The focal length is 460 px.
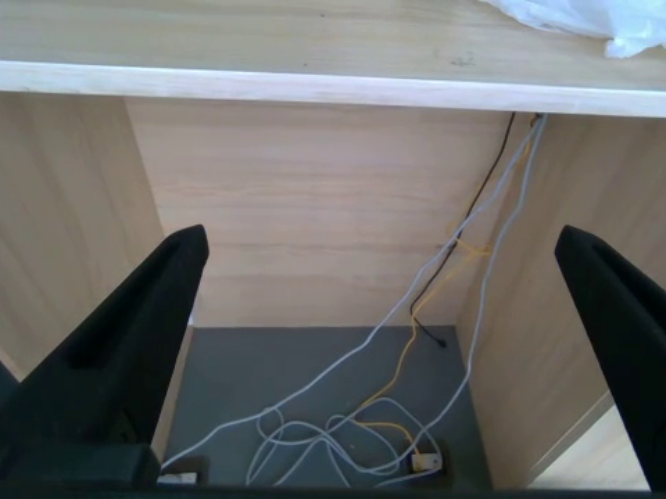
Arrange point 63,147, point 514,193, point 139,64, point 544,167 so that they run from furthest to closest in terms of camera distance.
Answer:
1. point 514,193
2. point 544,167
3. point 63,147
4. point 139,64

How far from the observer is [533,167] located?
2.800 feet

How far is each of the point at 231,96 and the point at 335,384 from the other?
100.2cm

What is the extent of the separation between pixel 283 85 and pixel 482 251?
0.89 metres

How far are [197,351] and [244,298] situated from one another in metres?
0.19

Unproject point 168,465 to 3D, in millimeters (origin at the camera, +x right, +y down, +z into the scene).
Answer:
(-368, 487, 1046)

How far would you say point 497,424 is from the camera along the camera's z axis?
1.01m

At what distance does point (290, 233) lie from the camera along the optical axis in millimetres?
1037

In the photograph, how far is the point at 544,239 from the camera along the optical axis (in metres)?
0.82

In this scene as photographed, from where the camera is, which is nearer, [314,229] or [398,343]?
[314,229]

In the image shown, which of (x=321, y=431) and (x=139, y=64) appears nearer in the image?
(x=139, y=64)

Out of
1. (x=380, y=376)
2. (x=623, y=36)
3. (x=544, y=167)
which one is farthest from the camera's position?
(x=380, y=376)

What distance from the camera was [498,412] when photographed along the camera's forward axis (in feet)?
3.28

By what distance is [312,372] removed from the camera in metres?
1.19

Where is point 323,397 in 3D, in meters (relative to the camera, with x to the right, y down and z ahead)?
(-0.020, 0.369, 1.149)

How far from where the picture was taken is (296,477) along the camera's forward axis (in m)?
1.04

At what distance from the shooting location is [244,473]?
1.03m

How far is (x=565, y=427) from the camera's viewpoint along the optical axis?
0.75 m

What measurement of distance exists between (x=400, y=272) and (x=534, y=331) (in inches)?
14.60

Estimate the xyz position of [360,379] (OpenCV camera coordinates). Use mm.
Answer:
(72, 334, 1180)

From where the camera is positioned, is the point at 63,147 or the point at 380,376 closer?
the point at 63,147

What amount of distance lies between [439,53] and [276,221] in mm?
729

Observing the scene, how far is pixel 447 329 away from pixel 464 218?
1.303ft
